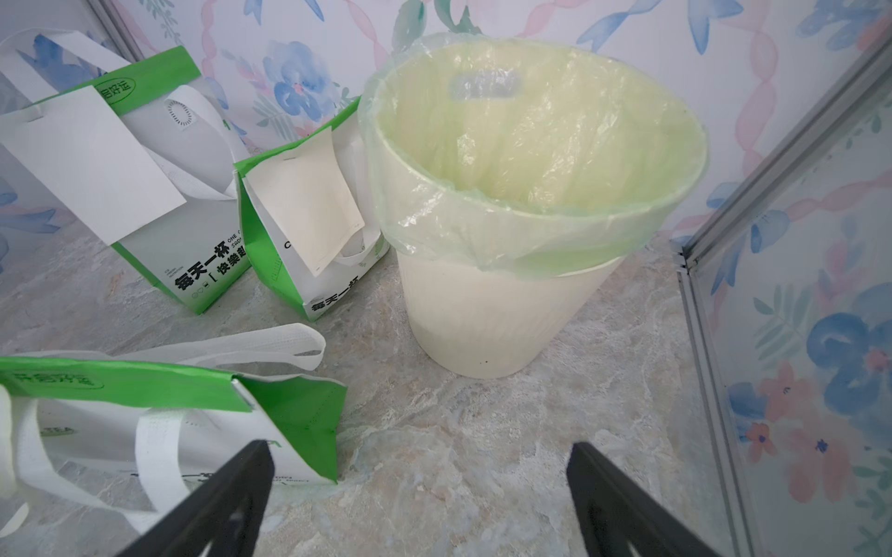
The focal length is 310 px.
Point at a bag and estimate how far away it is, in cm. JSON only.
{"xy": [141, 177], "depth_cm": 35.3}
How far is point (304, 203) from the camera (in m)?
0.317
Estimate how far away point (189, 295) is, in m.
0.455
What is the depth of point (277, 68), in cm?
60.5
